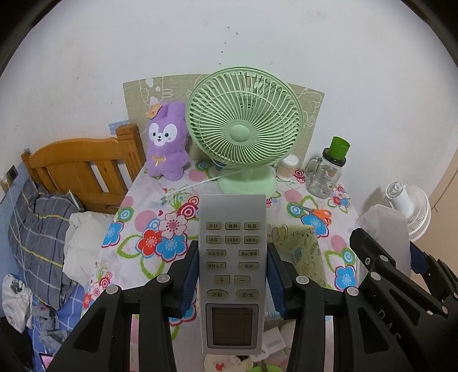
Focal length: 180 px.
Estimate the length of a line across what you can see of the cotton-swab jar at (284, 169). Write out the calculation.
Actual size ~ 8.7 cm
Endpoints: (280, 179), (293, 154)
Apparent size = sqrt((293 - 280)**2 + (179 - 154)**2) = 28 px
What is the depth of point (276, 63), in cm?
34.6
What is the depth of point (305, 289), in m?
0.068
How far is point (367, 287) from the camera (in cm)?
5.9
